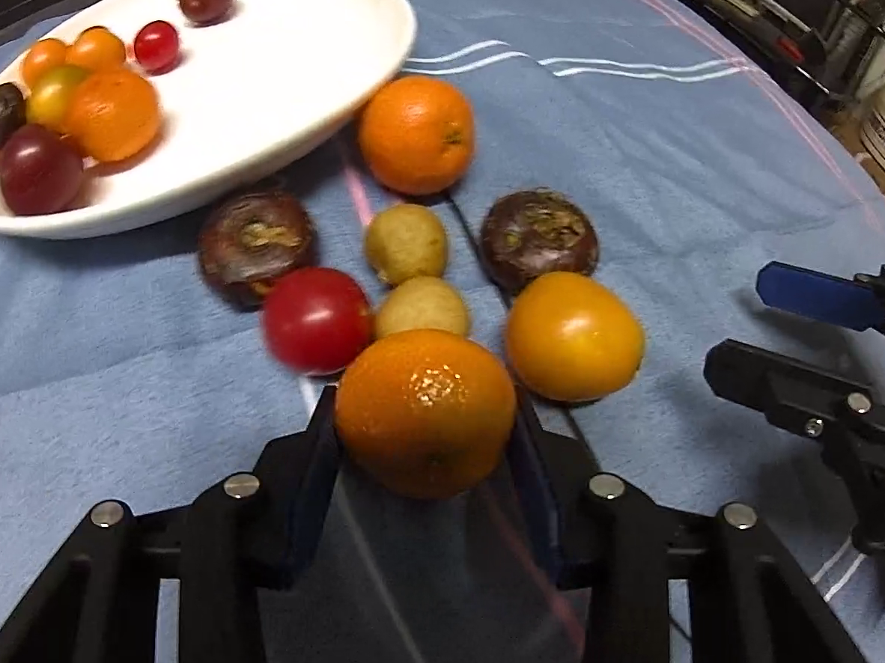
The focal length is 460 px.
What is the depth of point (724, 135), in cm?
24.1
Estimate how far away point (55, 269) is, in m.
0.139
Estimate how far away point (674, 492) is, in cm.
12.0
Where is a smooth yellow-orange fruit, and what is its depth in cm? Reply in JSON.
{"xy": [571, 336], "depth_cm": 11.3}
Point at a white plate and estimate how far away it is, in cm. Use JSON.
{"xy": [309, 18], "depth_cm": 24.2}
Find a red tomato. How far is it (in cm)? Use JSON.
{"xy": [317, 317], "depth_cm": 11.7}
